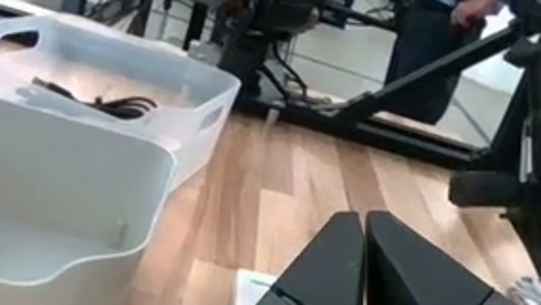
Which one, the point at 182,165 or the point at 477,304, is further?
the point at 182,165

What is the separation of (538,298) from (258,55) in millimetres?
419

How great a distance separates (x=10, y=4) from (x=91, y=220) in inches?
19.15

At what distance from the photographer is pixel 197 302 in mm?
383

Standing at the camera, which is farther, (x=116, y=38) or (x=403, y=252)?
(x=116, y=38)

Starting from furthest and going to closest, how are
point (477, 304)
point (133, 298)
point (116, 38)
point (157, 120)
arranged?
point (116, 38), point (157, 120), point (133, 298), point (477, 304)

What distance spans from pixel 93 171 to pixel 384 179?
1.226 ft

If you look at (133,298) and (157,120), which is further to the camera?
(157,120)

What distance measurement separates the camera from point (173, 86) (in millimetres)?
660

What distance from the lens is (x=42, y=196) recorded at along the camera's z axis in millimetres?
407

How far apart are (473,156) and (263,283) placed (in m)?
0.477

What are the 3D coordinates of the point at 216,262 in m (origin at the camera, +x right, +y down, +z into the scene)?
(-0.036, 0.076, 0.432)

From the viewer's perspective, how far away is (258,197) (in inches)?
21.51

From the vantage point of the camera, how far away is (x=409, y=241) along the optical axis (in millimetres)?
88

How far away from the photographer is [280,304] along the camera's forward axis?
70 mm

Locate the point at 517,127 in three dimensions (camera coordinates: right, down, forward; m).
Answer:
(0.318, -0.031, 0.764)

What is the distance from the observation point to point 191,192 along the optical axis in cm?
52.1

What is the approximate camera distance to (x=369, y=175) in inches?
26.97

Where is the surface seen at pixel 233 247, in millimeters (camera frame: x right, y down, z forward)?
(-26, 70, 459)

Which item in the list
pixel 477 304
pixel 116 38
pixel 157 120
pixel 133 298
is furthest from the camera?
pixel 116 38

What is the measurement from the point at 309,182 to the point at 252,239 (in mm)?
151

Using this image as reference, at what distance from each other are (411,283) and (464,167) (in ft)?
2.441

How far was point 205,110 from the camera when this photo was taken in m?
0.495
